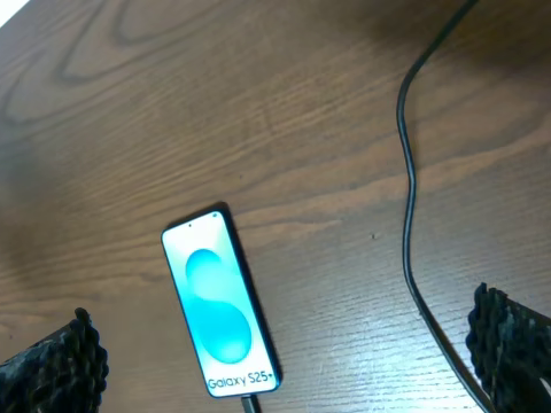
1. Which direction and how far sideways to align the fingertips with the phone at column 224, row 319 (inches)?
1.7 inches to the left.
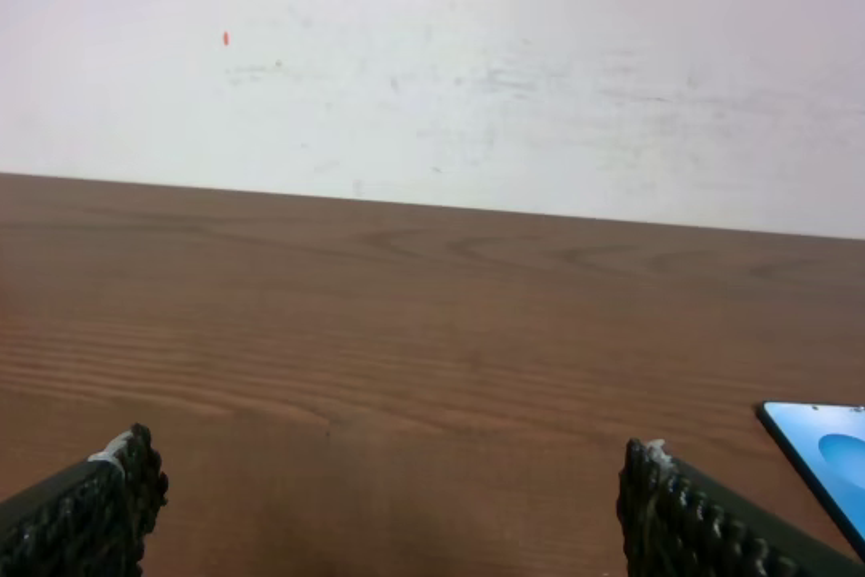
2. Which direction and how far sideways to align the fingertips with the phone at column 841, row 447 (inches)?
10.9 inches to the right.
